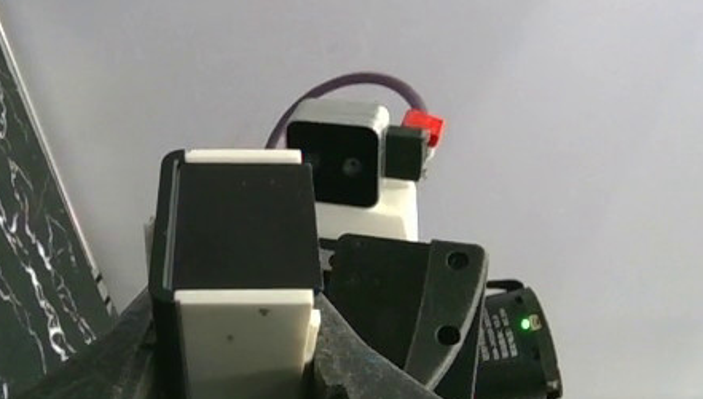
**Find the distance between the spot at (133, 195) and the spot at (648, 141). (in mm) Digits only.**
554

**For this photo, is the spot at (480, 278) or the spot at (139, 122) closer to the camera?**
spot at (480, 278)

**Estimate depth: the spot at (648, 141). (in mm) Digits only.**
765

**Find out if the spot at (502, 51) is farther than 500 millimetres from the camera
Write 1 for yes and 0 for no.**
1

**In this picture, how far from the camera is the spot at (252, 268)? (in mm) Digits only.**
93

